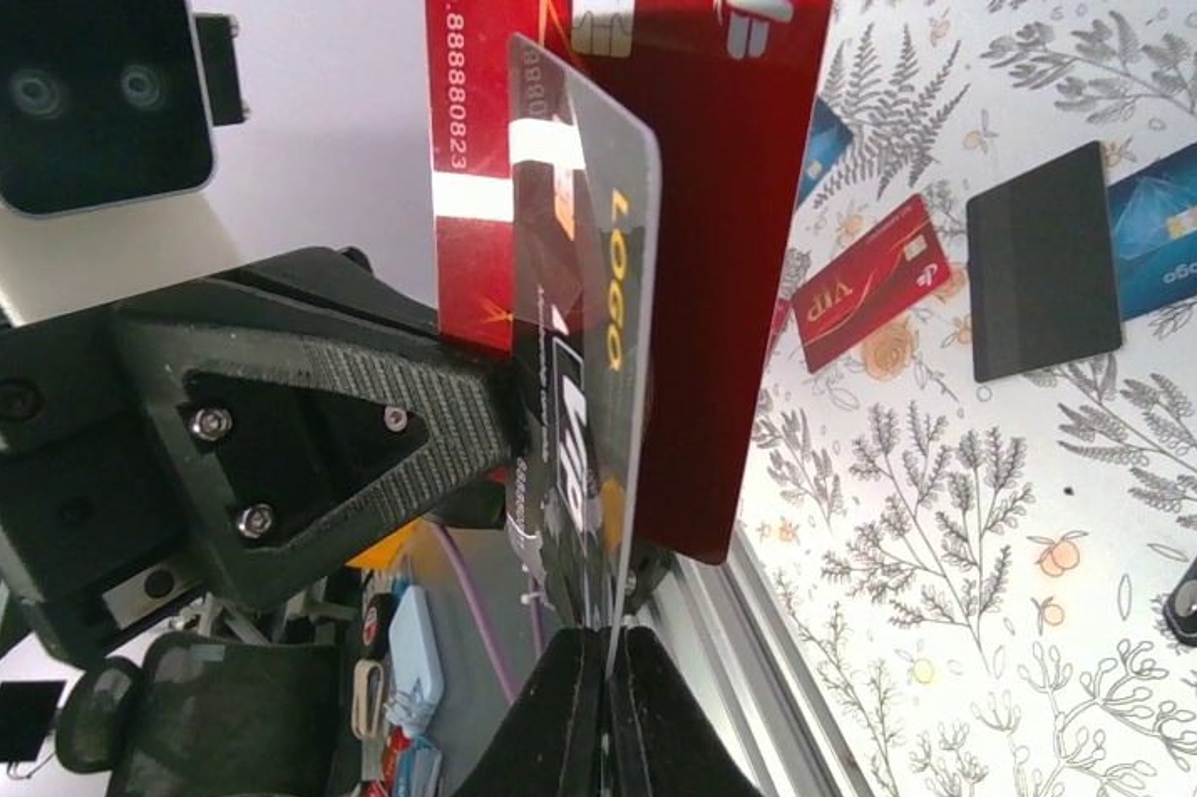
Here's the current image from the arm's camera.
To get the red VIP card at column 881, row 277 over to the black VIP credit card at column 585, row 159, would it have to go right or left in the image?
Left
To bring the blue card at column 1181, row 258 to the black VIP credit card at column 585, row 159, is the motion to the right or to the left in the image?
Left
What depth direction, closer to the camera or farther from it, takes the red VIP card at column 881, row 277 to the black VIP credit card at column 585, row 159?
Closer
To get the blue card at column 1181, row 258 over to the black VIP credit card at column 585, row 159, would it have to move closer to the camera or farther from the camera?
Closer
